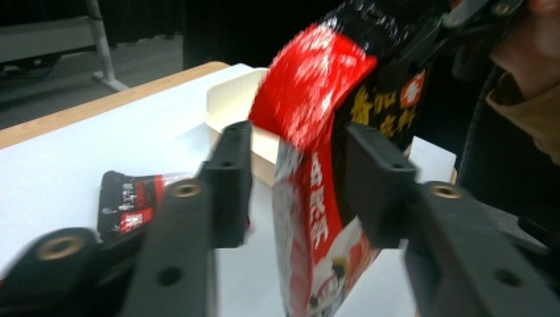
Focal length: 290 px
| the spot at pixel column 404, row 292 depth (from camera) | 296 millimeters |
| point-to-point distance the spot at pixel column 379, row 205–the spot at pixel column 209, row 201 | 48 millimeters |
| the spot at pixel column 355, row 77 depth from viewpoint | 129 millimeters |
| closest to lens, the spot at pixel column 74, row 83 or the spot at pixel column 419, row 293 | the spot at pixel column 419, row 293 |
